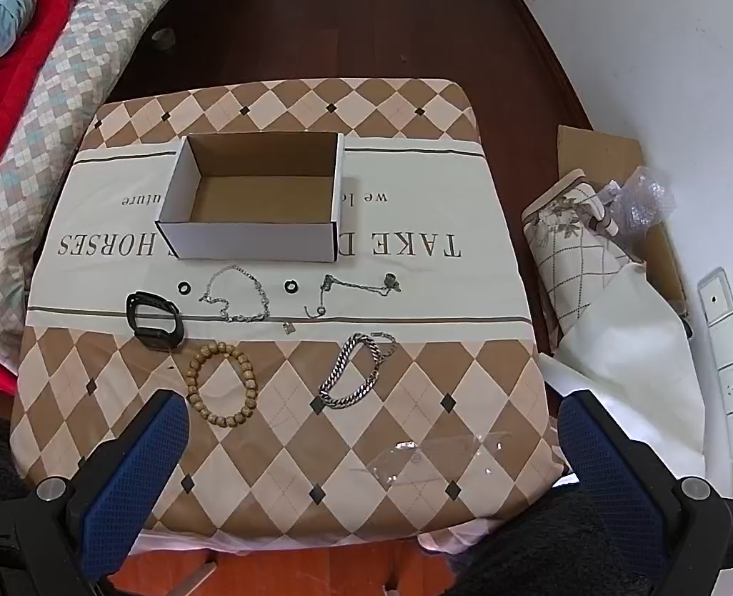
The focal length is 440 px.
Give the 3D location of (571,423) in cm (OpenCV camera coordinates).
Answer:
(5.2, 3.3, 10.2)

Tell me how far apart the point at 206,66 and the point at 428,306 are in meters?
1.289

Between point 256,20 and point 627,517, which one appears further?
point 256,20

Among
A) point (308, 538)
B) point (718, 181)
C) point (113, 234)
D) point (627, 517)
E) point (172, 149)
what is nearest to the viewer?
point (627, 517)

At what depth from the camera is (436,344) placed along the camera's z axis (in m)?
0.431

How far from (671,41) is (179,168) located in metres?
1.011

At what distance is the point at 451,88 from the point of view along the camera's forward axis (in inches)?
23.33

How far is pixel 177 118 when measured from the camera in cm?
54.9

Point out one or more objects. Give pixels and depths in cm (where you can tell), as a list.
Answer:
- desk (448,225): 48.9 cm
- heavy silver chain bracelet (355,370)
- thin silver necklace (237,296)
- small black ring (183,287)
- wooden bead bracelet (223,384)
- open cardboard box (254,196): 49.4 cm

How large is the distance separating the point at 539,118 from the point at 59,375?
1.372m

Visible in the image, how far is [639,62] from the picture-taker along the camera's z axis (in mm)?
820

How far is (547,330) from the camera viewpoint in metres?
0.829

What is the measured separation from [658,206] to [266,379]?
84.4 centimetres

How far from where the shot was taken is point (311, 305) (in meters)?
0.442

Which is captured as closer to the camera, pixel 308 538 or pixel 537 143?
pixel 308 538

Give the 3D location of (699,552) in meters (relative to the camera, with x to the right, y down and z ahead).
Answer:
(0.053, 0.042, 0.047)

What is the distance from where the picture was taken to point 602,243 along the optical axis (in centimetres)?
79.9

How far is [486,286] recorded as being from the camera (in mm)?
460
